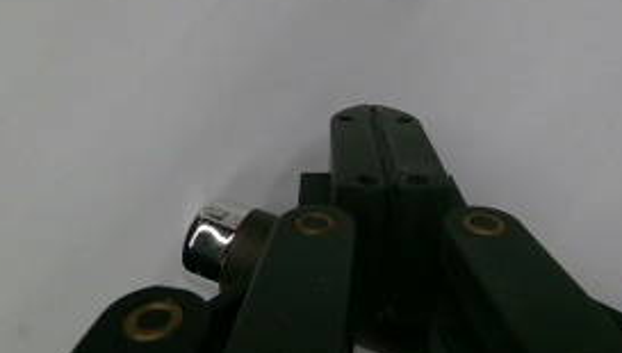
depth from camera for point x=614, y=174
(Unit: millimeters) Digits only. 106
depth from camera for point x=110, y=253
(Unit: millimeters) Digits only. 122
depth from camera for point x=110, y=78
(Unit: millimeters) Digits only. 135
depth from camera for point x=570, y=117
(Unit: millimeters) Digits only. 111
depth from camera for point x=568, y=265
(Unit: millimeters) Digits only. 103
